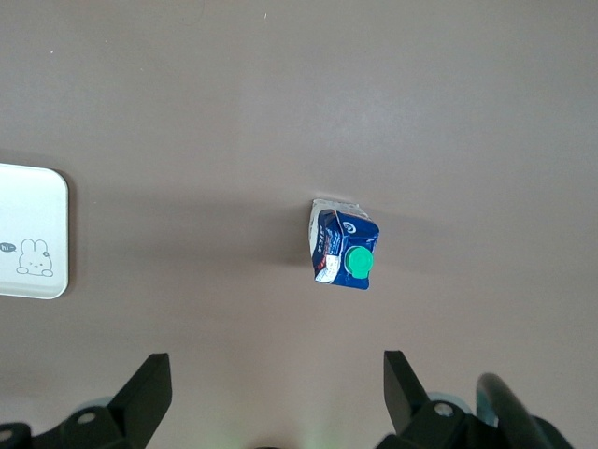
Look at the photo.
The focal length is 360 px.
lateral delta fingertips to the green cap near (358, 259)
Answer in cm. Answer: With respect to the gripper tips, the lateral displacement of the green cap near (358, 259) is 7.8 cm right.
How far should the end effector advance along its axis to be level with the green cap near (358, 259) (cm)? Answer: The approach-axis offset between the TCP and the green cap near (358, 259) is 24.9 cm.
